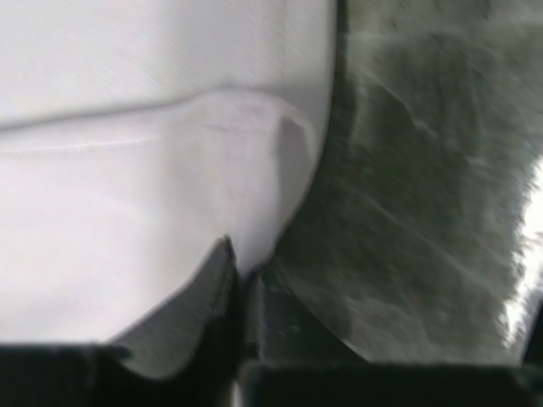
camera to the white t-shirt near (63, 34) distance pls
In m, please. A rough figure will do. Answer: around 0.16 m
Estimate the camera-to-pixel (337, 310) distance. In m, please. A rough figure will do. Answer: around 0.16 m
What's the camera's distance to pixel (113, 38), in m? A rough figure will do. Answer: around 0.15 m
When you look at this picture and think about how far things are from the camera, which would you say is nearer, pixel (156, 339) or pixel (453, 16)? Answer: pixel (156, 339)
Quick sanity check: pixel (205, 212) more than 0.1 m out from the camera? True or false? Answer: true
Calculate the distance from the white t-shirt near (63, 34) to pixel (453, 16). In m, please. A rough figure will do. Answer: around 0.11 m
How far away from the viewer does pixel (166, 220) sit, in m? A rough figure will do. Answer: around 0.16 m
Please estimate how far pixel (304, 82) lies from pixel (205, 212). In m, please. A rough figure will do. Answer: around 0.05 m
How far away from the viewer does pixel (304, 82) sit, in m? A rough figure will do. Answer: around 0.14 m
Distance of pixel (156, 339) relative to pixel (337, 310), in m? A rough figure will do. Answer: around 0.09 m
